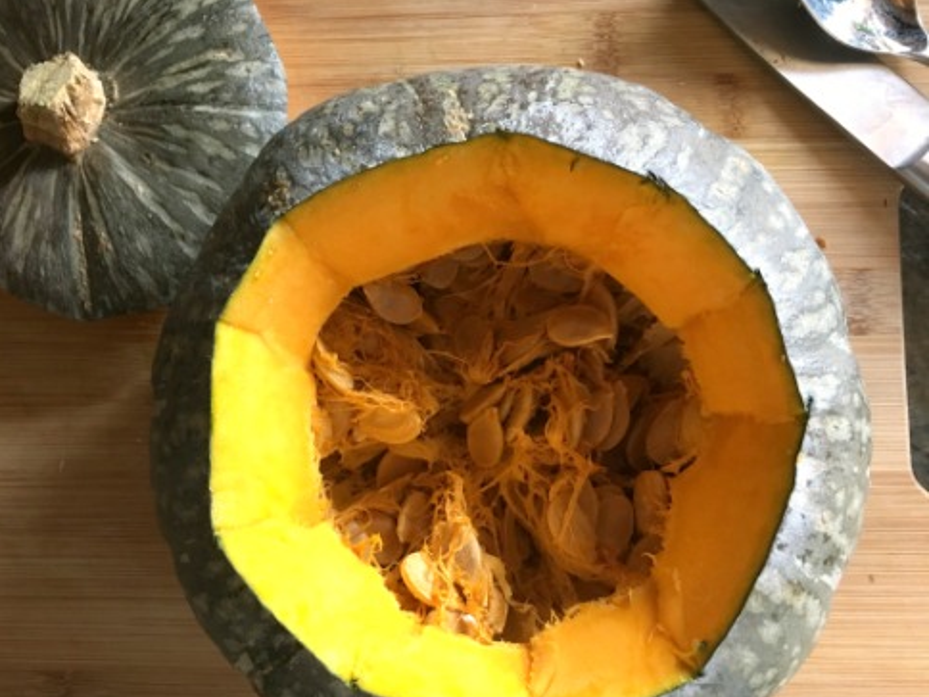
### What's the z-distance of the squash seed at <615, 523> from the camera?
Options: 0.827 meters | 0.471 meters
0.471 meters

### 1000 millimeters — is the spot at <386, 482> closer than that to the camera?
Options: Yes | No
Yes

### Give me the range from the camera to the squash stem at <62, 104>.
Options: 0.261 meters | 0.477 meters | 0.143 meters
0.477 meters

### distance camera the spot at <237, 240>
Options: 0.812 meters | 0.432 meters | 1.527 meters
0.432 meters

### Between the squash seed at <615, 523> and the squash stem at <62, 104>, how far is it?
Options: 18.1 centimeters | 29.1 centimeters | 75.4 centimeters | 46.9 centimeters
18.1 centimeters

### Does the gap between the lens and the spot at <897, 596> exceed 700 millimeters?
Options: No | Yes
No

